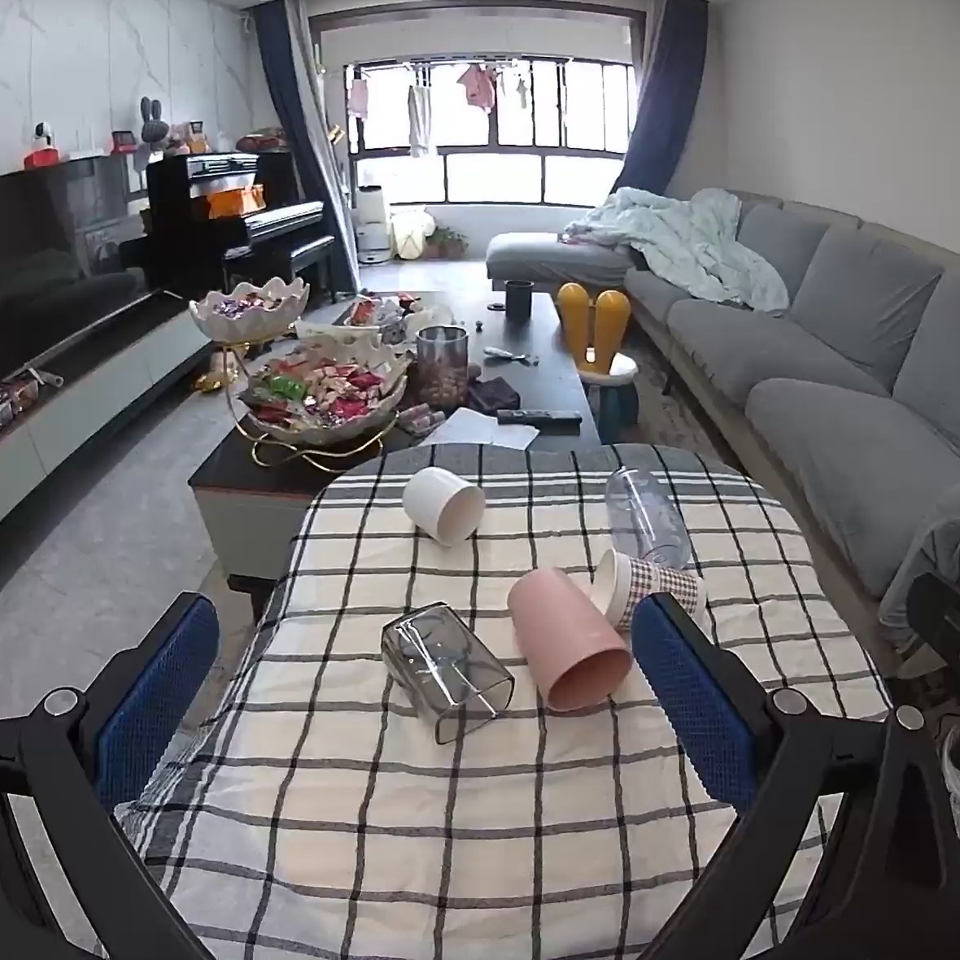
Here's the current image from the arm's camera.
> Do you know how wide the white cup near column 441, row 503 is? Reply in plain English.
Maybe 0.08 meters.
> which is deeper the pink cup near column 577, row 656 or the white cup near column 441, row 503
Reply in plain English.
Looks like the white cup.
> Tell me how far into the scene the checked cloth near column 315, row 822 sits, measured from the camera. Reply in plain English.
That's 0.27 meters.
